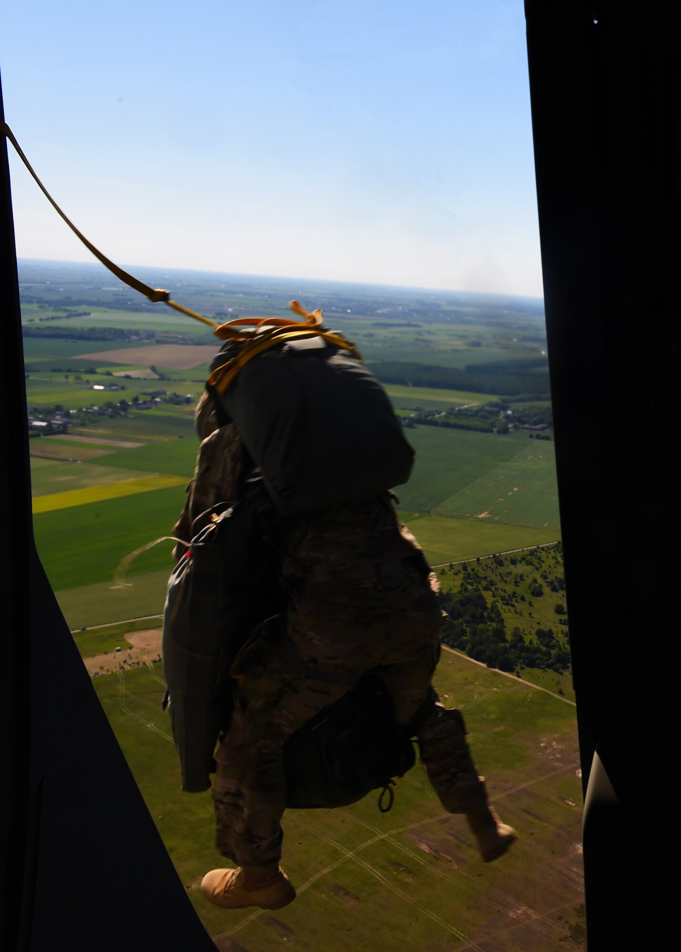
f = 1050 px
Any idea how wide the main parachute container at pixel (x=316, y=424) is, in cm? Around 38.2 centimetres across.
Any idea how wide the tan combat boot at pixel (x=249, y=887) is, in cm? Around 10.9 centimetres across.
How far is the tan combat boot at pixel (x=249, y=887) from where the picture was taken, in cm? It's 292.5 centimetres away.
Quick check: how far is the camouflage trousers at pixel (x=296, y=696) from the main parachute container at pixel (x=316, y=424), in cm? ~77.7 centimetres
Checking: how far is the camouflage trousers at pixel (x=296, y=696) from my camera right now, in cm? It's 281.0 centimetres away.
